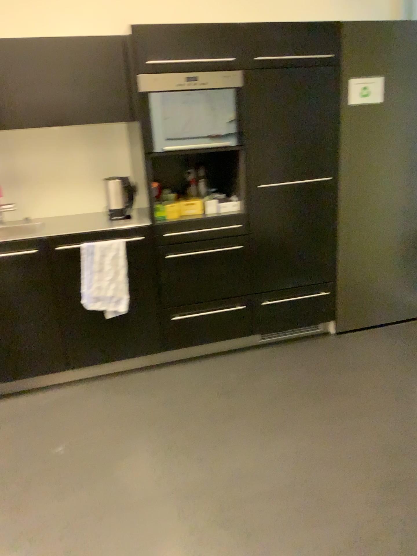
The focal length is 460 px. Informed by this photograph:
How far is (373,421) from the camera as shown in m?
2.20

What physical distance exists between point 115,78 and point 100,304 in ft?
4.05

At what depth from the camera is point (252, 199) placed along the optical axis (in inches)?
106

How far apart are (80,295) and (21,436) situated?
75cm

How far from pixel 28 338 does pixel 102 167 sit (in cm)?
117

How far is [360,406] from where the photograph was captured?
233 cm

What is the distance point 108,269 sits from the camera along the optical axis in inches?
99.3

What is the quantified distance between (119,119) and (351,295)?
185cm

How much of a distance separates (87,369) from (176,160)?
148 cm

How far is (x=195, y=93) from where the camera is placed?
245cm

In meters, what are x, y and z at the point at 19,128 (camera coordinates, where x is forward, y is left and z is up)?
(2.50, 1.01, 0.78)

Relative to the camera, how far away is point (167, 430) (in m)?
2.24

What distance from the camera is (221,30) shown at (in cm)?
240

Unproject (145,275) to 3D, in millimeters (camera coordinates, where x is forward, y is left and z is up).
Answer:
(2633, 353, -22)

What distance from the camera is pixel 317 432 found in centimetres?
215

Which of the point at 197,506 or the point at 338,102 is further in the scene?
the point at 338,102

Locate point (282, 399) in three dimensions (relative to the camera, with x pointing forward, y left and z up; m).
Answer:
(2.43, -0.39, -0.67)

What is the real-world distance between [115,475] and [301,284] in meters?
1.61

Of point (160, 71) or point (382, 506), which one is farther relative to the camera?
point (160, 71)

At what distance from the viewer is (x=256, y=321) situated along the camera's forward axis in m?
2.94

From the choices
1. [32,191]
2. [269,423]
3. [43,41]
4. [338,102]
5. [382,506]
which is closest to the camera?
[382,506]

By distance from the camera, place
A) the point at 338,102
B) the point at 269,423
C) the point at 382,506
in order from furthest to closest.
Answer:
the point at 338,102, the point at 269,423, the point at 382,506

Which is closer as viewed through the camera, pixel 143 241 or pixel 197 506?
pixel 197 506
